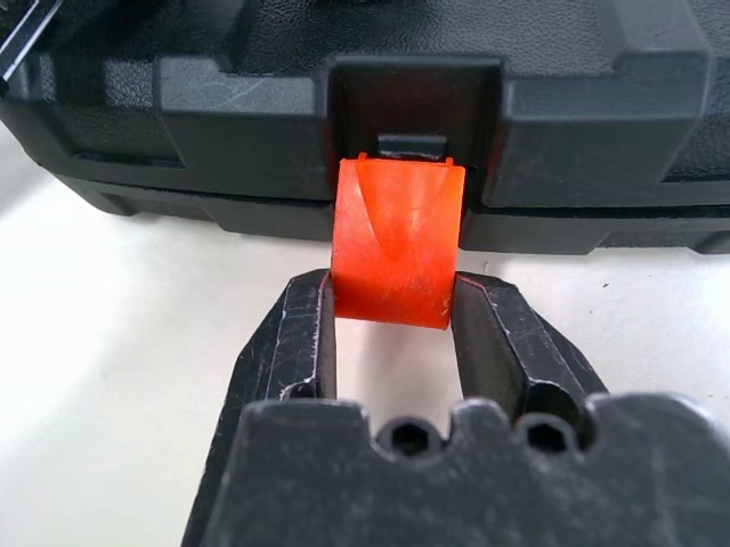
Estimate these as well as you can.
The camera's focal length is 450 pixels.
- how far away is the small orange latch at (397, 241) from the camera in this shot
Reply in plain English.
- Roughly 3.8 in.
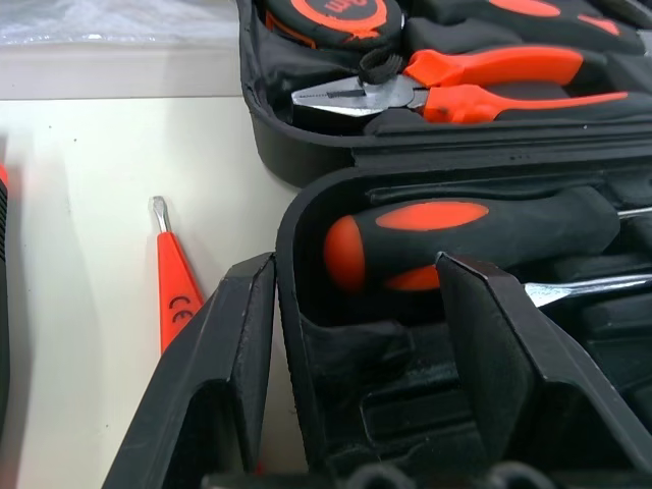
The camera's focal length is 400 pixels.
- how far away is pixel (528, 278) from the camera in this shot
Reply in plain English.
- Roughly 4.9 in.
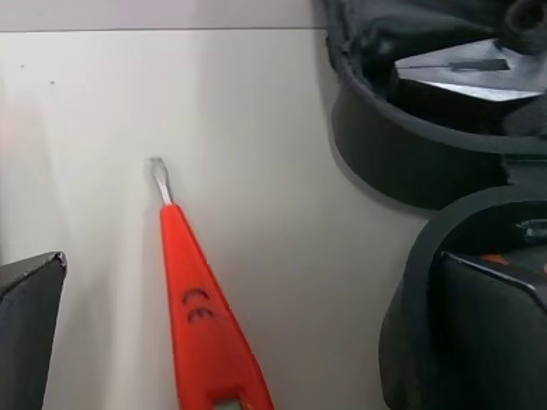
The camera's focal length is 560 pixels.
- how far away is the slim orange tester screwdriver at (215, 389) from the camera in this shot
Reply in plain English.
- Roughly 4.1 in.
